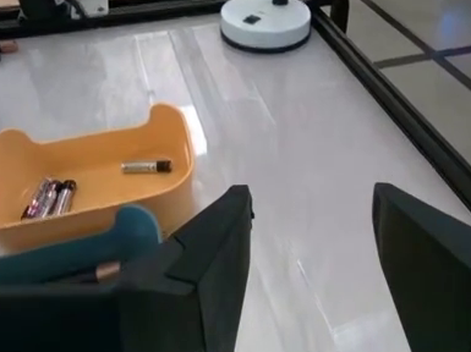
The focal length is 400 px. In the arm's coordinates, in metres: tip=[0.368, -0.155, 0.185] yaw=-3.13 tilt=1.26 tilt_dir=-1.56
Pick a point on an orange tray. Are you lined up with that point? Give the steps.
Orange tray: pixel (15, 160)
Spot straight below the gripper: below the image
Gap right in the image ~ -0.218 m
Gap up in the image ~ 0.163 m
Image right, in the arm's axes = (cos(yaw), sin(yaw)) = (cos(-3.13), sin(-3.13)) = (-1.000, -0.012)
Image up, in the arm's axes = (-sin(yaw), cos(yaw)) = (0.012, -1.000)
Move = gap right * image right + gap up * image up = -0.218 * (-1.000, -0.012) + 0.163 * (0.012, -1.000) = (0.220, -0.160) m
Goal = tip + move = (0.368, -0.155) + (0.220, -0.160) = (0.588, -0.315) m
Distance to move = sqrt(0.220**2 + (-0.160)**2) = 0.272 m
Lined up (within 0.02 m)? 0.272 >= 0.02, so no
